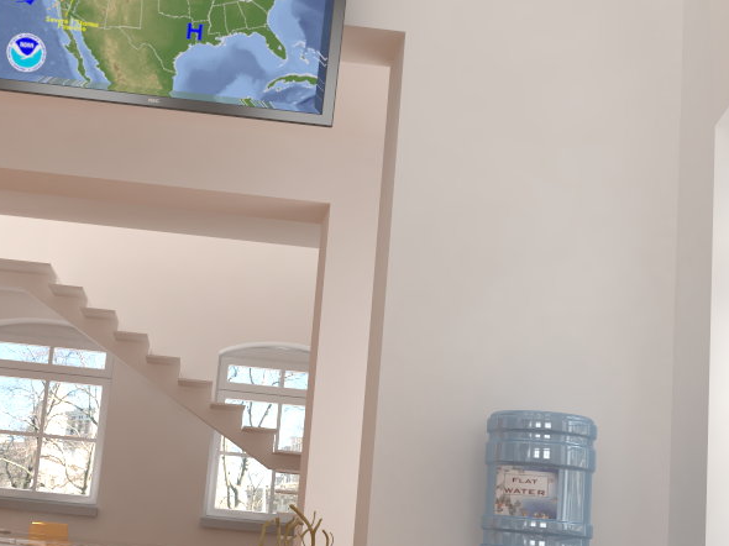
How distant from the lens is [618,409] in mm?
4222

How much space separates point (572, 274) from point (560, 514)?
1032 mm

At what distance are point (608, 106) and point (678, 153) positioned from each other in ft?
1.09

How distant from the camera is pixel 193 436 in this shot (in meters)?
10.2

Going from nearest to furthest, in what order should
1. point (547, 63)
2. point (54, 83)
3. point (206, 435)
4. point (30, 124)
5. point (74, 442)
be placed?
point (54, 83) < point (547, 63) < point (30, 124) < point (206, 435) < point (74, 442)

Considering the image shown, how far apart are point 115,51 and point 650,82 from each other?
6.94 ft

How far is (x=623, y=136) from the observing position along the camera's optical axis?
4464 millimetres

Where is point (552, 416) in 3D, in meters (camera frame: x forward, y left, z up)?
(3.73, -0.63, -0.48)

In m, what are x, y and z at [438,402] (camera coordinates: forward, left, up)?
(4.12, -0.27, -0.48)

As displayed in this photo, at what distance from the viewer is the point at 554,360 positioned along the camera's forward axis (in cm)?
422

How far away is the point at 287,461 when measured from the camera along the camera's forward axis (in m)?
9.64

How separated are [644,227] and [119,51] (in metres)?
2.13

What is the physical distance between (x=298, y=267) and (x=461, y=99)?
645 centimetres

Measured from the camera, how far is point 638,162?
4.45m

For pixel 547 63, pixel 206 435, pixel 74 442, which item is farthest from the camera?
pixel 74 442

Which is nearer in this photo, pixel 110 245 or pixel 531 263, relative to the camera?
pixel 531 263

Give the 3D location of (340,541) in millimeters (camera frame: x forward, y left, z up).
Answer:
(6354, 140, -1571)

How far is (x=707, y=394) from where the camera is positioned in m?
3.98

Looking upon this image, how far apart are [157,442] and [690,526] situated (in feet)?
22.8

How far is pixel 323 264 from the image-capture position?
6.83m

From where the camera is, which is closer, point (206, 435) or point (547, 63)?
point (547, 63)

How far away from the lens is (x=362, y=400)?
6.55 metres
